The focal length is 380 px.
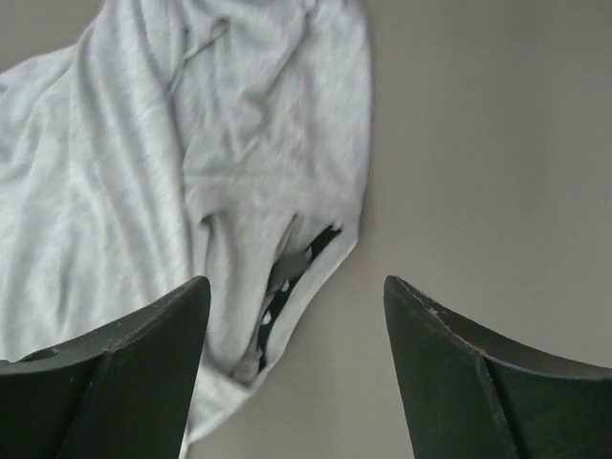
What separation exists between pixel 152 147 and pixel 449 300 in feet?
0.840

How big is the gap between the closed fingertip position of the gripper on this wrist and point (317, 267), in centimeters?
13.4

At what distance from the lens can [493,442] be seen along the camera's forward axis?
66 mm

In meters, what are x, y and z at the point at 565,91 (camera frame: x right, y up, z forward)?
(0.173, 0.094, 0.247)

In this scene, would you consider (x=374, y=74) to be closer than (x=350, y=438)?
Yes

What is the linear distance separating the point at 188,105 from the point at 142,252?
0.125 meters

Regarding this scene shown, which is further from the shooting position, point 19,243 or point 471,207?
point 19,243

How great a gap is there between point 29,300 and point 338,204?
29.2 cm

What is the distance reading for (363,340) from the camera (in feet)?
0.938

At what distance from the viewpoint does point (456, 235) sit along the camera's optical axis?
26.6 centimetres

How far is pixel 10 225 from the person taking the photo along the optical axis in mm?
329

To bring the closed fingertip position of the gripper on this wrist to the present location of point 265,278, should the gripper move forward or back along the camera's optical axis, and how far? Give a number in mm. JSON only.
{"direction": "forward", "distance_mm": 141}

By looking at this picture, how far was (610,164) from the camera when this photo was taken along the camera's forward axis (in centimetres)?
24.8

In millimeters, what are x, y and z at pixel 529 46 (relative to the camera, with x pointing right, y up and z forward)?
(149, 124, 247)

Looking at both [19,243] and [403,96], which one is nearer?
[403,96]

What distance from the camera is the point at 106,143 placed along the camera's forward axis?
1.002 ft

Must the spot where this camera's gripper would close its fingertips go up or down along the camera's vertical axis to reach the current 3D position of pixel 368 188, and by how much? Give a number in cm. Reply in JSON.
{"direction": "up", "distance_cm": 5.2}

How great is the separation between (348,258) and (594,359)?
18.8cm

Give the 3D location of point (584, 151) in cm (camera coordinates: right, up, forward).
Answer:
(18.8, 5.5, 24.9)

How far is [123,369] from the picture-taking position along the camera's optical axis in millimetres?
75

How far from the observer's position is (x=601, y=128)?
24.6cm

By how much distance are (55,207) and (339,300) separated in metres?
0.255

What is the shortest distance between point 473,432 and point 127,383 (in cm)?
7.0

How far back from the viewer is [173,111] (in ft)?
0.955

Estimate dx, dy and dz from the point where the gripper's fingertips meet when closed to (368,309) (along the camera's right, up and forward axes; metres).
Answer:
(0.051, -0.037, 0.132)
